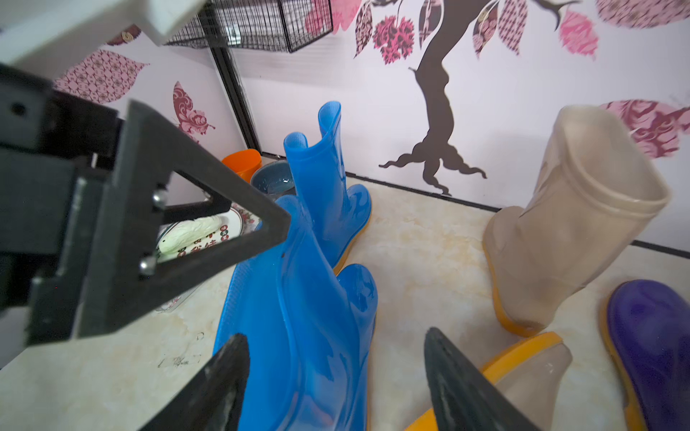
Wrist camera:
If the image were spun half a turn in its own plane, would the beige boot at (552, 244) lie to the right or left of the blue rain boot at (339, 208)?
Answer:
Left
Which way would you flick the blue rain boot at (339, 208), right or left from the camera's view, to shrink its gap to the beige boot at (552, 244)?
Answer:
Right
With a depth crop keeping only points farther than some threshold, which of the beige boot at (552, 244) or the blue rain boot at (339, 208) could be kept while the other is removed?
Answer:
The blue rain boot
